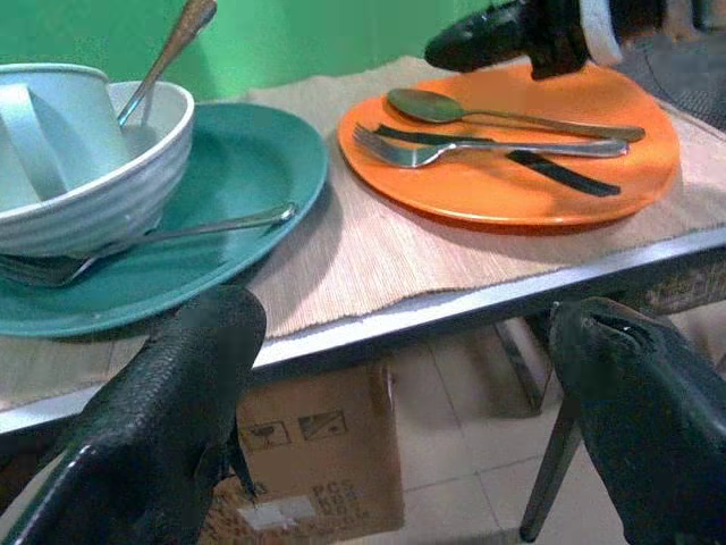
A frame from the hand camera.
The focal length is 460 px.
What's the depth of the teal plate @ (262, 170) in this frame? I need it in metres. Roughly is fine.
~0.30 m.
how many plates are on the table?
There are two plates on the table.
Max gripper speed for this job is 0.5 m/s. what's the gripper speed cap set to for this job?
0.5 m/s
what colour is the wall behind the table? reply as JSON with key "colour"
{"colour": "green"}
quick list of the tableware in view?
plates, bowl, mug, forks, spoon
